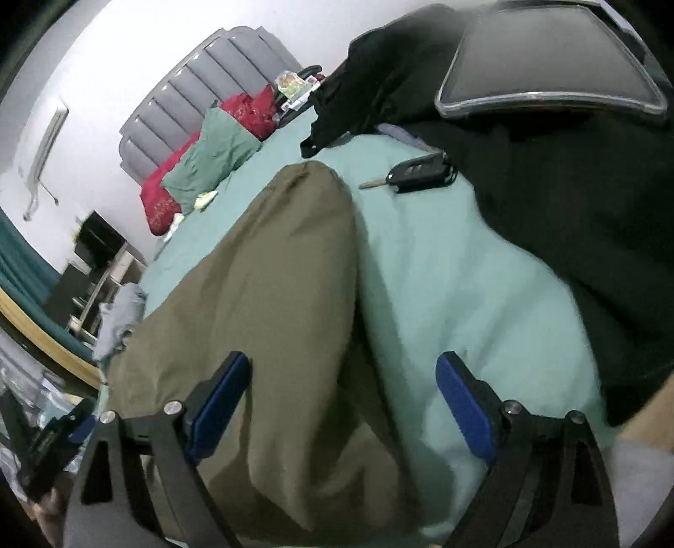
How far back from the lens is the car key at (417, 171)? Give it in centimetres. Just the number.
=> 18.7
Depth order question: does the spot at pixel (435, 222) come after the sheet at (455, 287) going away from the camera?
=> Yep.
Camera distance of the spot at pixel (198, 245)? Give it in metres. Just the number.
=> 0.613
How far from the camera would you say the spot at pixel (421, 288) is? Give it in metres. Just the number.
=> 0.148
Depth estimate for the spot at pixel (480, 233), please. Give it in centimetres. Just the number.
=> 13.6
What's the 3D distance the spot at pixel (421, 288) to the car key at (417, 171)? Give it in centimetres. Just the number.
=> 10.1
